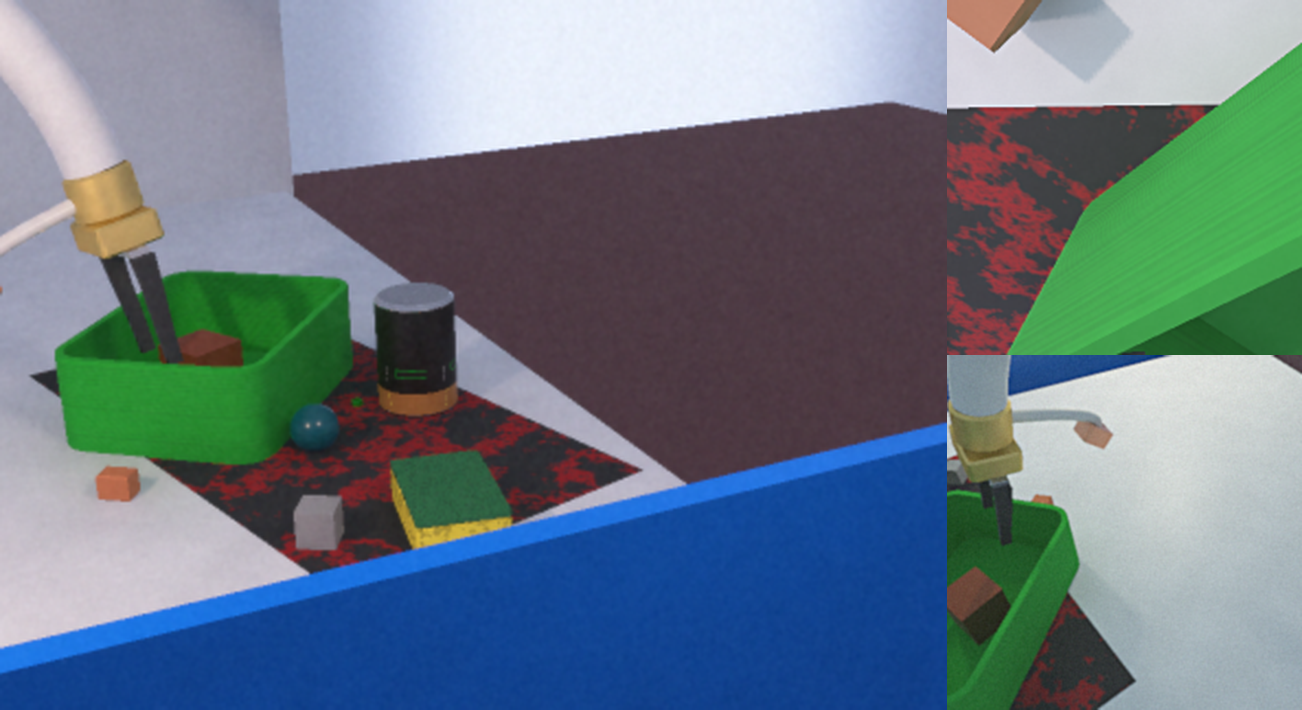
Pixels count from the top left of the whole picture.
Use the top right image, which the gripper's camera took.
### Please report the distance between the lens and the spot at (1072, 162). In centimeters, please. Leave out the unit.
22.5

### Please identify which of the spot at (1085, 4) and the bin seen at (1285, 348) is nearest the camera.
spot at (1085, 4)

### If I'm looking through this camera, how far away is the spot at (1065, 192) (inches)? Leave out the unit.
9.4

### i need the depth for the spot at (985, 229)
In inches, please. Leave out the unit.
10.8

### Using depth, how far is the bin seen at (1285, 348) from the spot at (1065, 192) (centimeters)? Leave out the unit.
14.6

